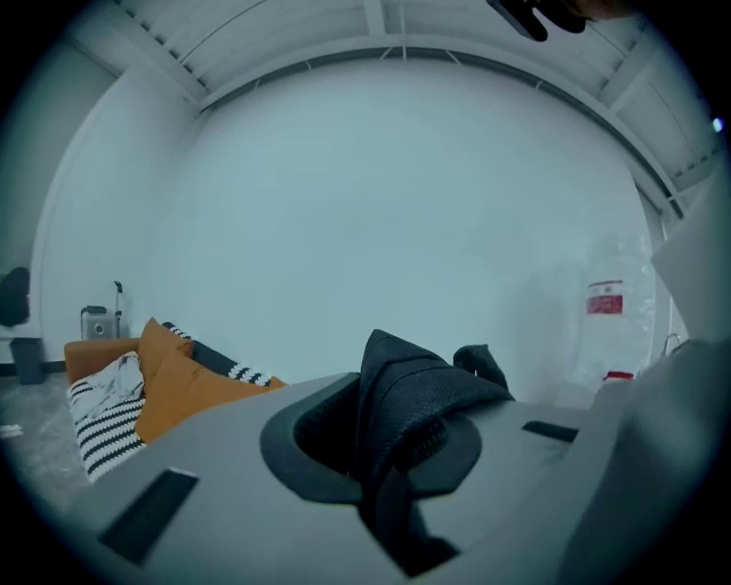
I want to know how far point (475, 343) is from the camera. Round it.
Maybe 20 in.
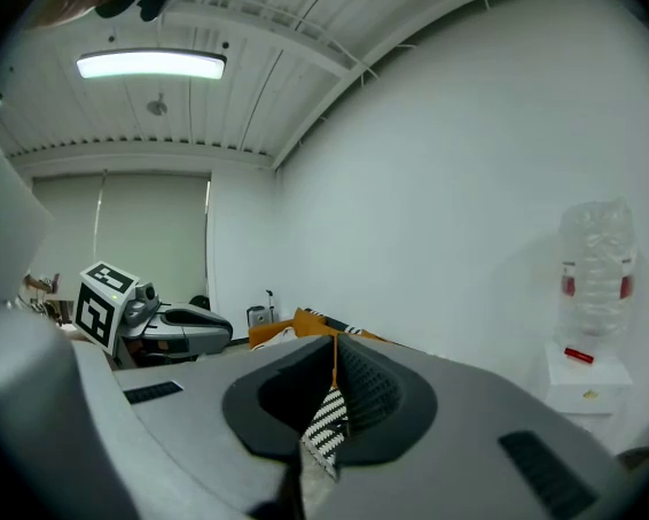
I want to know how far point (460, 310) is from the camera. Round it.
Maybe 30 in.
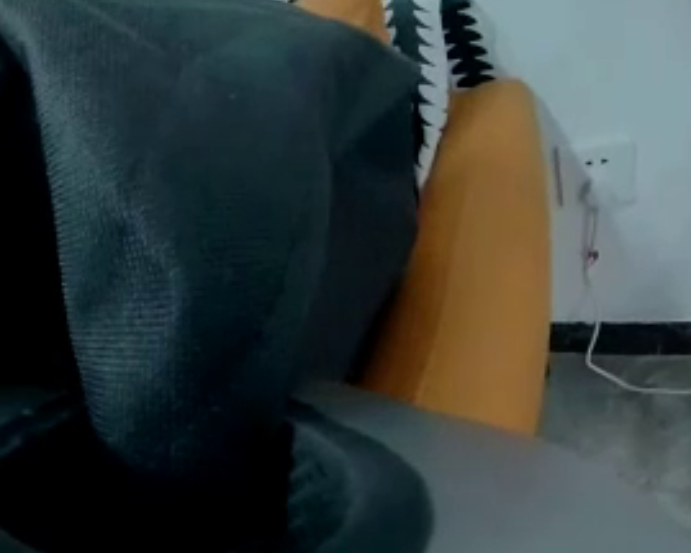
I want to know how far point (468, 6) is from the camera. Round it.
Maybe 14 in.
